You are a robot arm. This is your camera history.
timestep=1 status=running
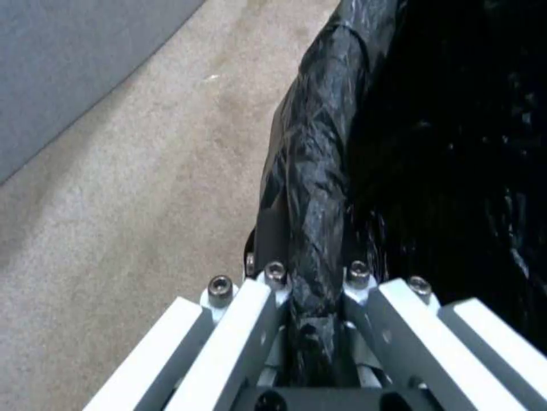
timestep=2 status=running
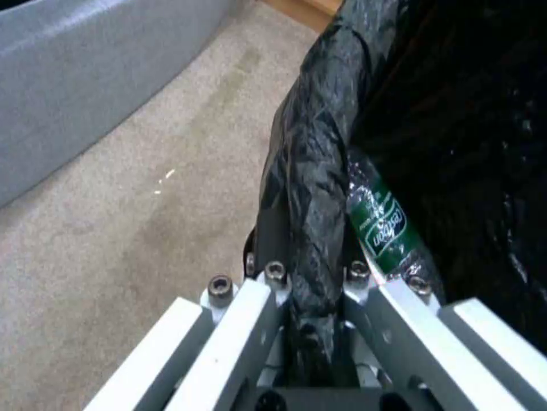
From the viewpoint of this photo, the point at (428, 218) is 23.8 cm away.
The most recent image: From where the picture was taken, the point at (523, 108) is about 18.8 cm away.
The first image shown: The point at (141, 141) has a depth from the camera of 48.7 cm.
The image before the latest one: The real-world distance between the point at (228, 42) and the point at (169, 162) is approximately 27.5 cm.
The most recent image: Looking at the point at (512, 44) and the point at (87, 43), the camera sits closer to the point at (512, 44).
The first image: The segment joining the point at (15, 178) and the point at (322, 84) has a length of 52.0 cm.
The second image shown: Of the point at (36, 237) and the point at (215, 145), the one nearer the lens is the point at (36, 237).
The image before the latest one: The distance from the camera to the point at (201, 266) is 41.7 cm.
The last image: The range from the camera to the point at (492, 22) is 17.5 cm.
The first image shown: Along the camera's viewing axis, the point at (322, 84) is 11.3 cm out.
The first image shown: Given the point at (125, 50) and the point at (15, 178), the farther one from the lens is the point at (125, 50).
